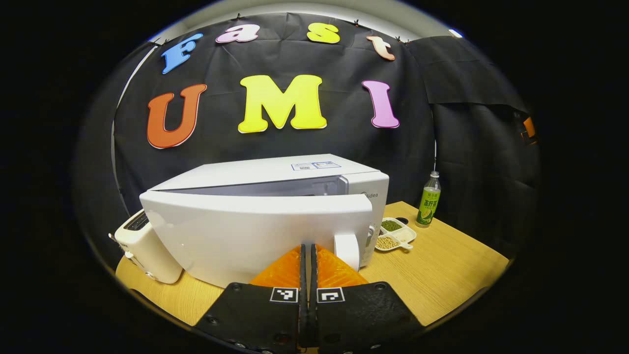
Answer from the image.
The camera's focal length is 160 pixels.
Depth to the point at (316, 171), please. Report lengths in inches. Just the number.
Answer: 9.3
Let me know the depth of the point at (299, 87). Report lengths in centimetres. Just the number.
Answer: 53.2
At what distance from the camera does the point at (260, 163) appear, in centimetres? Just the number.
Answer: 33.8
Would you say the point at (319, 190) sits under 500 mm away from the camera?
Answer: yes
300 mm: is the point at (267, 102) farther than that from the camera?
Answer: yes
